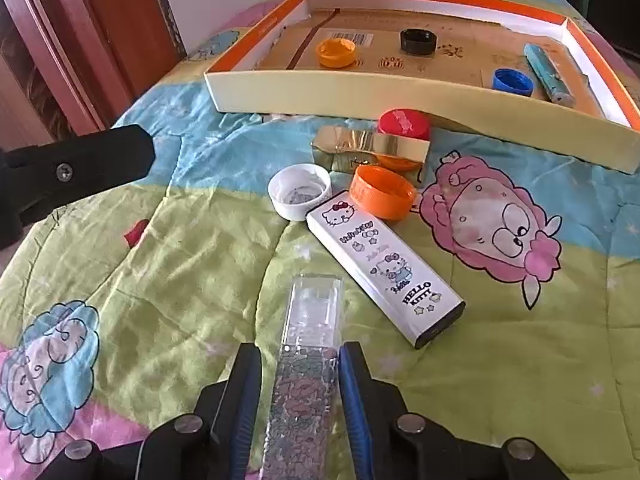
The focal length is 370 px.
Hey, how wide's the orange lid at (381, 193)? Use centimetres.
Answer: Roughly 2.9 centimetres.
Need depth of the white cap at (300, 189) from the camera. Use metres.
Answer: 0.178 metres.
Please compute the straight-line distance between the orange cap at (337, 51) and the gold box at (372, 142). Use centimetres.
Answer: My estimate is 13.6 centimetres.
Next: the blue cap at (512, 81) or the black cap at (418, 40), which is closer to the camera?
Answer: I'd say the blue cap.
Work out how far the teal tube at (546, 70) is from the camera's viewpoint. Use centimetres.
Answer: About 21.2 centimetres from the camera.
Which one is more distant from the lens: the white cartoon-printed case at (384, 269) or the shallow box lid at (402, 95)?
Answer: My answer is the shallow box lid.
